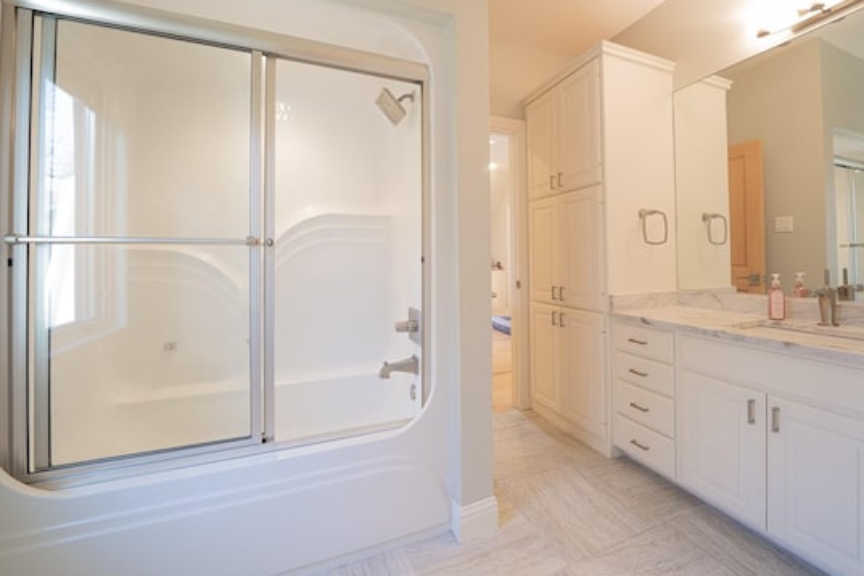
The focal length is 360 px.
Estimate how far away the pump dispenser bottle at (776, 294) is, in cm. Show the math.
Edges: (775, 272), (777, 321)
Actual size ≈ 23.8 cm
Size in pixels = √((777 - 775)² + (321 - 272)²) = 49 px
Distance = focal length × actual size / size in pixels = 360 × 23.8 / 49 = 174.9 cm
